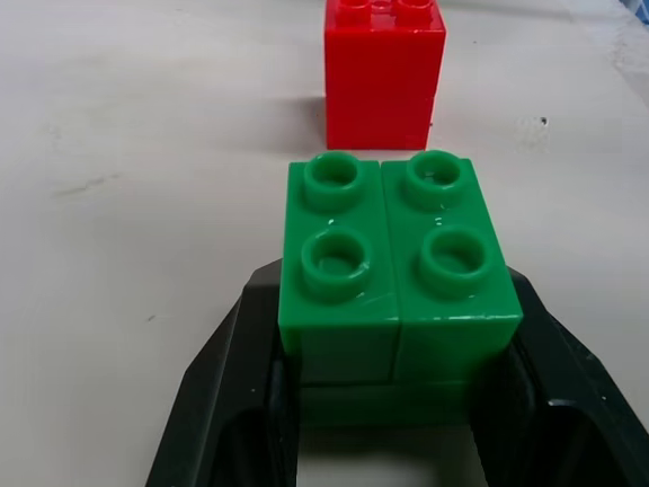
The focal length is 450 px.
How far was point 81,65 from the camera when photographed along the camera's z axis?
0.172m

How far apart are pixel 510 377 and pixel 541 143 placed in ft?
0.322

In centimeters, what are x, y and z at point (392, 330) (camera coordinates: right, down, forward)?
(1.0, 1.2, 6.2)

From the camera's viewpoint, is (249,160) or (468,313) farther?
(249,160)

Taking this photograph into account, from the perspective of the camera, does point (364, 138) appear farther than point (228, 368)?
Yes

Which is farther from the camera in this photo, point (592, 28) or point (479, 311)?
point (592, 28)

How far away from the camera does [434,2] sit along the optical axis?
121 millimetres

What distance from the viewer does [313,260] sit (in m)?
0.066

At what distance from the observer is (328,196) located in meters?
0.073

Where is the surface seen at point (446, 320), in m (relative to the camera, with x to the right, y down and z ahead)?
(0.017, 0.011, 0.061)

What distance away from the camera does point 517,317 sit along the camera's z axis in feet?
0.200

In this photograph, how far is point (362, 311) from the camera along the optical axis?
0.205ft

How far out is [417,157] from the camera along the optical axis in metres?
0.077

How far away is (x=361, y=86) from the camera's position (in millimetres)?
122

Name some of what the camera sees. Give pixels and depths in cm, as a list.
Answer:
- green cube (396,277): 6.5 cm

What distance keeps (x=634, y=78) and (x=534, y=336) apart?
0.152 m

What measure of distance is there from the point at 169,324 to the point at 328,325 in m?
0.049

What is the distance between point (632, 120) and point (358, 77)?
9.9 cm
